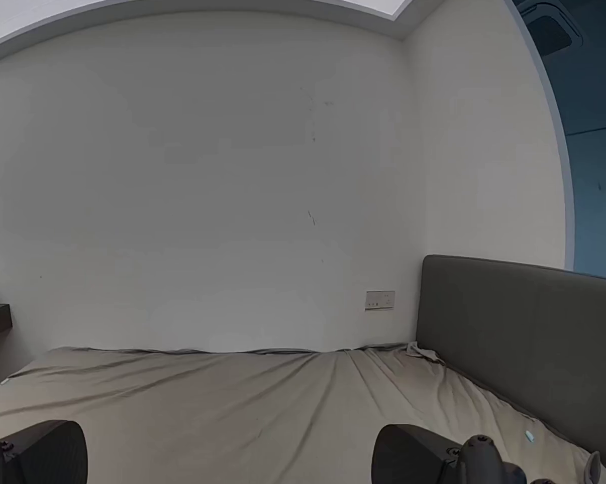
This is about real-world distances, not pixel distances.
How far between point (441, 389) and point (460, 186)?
3.056 feet

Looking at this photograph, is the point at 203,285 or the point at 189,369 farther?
the point at 203,285

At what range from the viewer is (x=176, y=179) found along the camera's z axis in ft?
3.932

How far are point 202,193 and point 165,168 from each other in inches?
8.36

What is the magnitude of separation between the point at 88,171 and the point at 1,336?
108.9 cm

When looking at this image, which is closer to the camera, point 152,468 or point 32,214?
point 152,468

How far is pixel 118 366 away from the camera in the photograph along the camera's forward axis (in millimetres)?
928

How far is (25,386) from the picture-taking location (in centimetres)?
59.2

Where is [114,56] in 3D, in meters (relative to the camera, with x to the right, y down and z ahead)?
(-0.892, -1.050, 1.102)

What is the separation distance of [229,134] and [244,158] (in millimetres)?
139

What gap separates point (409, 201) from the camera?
4.997 feet

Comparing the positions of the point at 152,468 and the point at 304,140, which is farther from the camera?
the point at 304,140

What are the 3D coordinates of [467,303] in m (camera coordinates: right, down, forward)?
(0.754, 0.237, 1.164)

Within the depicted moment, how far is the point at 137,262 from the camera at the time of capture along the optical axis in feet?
3.747

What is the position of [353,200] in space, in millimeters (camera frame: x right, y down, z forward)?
(255, -208, 1431)

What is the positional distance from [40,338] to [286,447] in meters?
1.367

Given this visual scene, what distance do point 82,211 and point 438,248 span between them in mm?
1805

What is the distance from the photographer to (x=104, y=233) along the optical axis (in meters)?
1.098

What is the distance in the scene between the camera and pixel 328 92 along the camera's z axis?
4.617 feet

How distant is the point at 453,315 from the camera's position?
1.240 metres

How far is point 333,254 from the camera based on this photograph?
1400 millimetres
